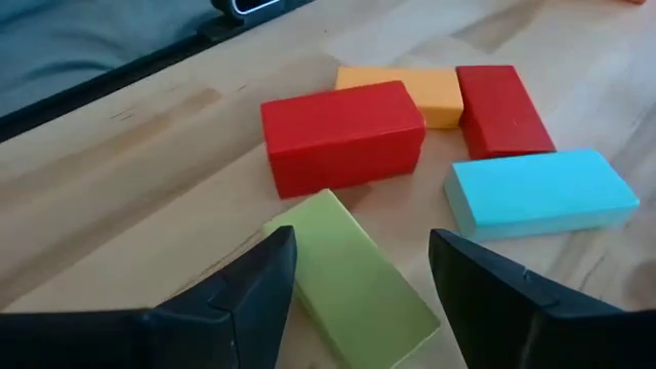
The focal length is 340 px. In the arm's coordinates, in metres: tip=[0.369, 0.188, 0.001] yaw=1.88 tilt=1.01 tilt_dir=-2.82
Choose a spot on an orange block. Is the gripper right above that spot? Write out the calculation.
Orange block: at (436, 94)
Spot straight below the gripper: (367, 241)
Error right in the image ≈ 0.033 m
Error up in the image ≈ 0.068 m
Image right, in the arm's axes = (cos(yaw), sin(yaw)) = (cos(1.88), sin(1.88)) = (-0.304, 0.953)
Image up, in the arm's axes = (-sin(yaw), cos(yaw)) = (-0.953, -0.304)
Move = error right * image right + error up * image up = 0.033 * (-0.304, 0.953) + 0.068 * (-0.953, -0.304) = (-0.075, 0.011) m
New position = tip + move = (0.369, 0.188) + (-0.075, 0.011) = (0.294, 0.199) m
Length of the move = sqrt((-0.075)^2 + 0.011^2) = 0.076 m
Lined up (within 0.02 m)? 0.076 >= 0.02, so no
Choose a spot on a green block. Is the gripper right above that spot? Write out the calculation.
Green block: at (353, 276)
Spot straight below the gripper: (367, 241)
Error right in the image ≈ -0.005 m
Error up in the image ≈ -0.013 m
Image right, in the arm's axes = (cos(yaw), sin(yaw)) = (cos(1.88), sin(1.88)) = (-0.304, 0.953)
Image up, in the arm's axes = (-sin(yaw), cos(yaw)) = (-0.953, -0.304)
Move = error right * image right + error up * image up = -0.005 * (-0.304, 0.953) + (-0.013) * (-0.953, -0.304) = (0.014, -0.001) m
New position = tip + move = (0.369, 0.188) + (0.014, -0.001) = (0.383, 0.187) m
Length of the move = sqrt(0.014^2 + (-0.001)^2) = 0.014 m
Lined up (within 0.02 m)? 0.014 < 0.02, so yes
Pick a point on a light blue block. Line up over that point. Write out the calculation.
Light blue block: at (538, 193)
Spot straight below the gripper: (367, 241)
Error right in the image ≈ 0.058 m
Error up in the image ≈ 0.015 m
Image right, in the arm's axes = (cos(yaw), sin(yaw)) = (cos(1.88), sin(1.88)) = (-0.304, 0.953)
Image up, in the arm's axes = (-sin(yaw), cos(yaw)) = (-0.953, -0.304)
Move = error right * image right + error up * image up = 0.058 * (-0.304, 0.953) + 0.015 * (-0.953, -0.304) = (-0.032, 0.051) m
New position = tip + move = (0.369, 0.188) + (-0.032, 0.051) = (0.337, 0.239) m
Length of the move = sqrt((-0.032)^2 + 0.051^2) = 0.060 m
Lined up to begin with (within 0.02 m)? 0.060 >= 0.02, so no
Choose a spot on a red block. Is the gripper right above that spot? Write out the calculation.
Red block: at (341, 135)
Spot straight below the gripper: (367, 241)
Error right in the image ≈ -0.009 m
Error up in the image ≈ 0.032 m
Image right, in the arm's axes = (cos(yaw), sin(yaw)) = (cos(1.88), sin(1.88)) = (-0.304, 0.953)
Image up, in the arm's axes = (-sin(yaw), cos(yaw)) = (-0.953, -0.304)
Move = error right * image right + error up * image up = -0.009 * (-0.304, 0.953) + 0.032 * (-0.953, -0.304) = (-0.028, -0.018) m
New position = tip + move = (0.369, 0.188) + (-0.028, -0.018) = (0.341, 0.170) m
Length of the move = sqrt((-0.028)^2 + (-0.018)^2) = 0.033 m
Lined up (within 0.02 m)? 0.033 >= 0.02, so no
